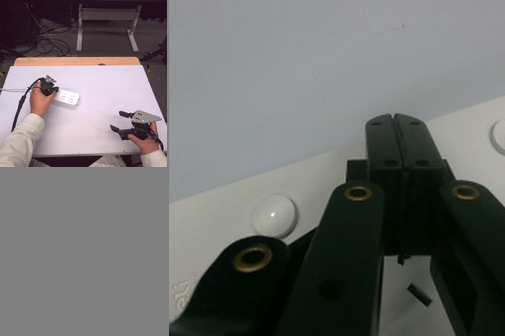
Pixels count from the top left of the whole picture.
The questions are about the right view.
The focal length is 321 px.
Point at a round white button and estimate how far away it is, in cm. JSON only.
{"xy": [274, 212], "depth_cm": 10.5}
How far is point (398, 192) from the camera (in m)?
0.08
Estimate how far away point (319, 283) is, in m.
0.06
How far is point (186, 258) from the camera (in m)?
0.10
